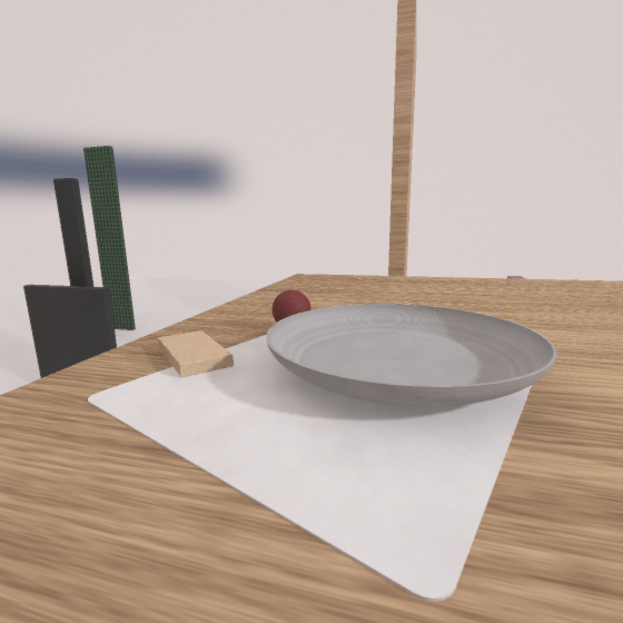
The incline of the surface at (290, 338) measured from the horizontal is 39°.
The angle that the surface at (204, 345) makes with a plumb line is 90°.
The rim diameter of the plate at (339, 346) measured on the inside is 25.6 cm.
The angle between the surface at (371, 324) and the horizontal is 33°.
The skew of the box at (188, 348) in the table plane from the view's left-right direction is 58°.
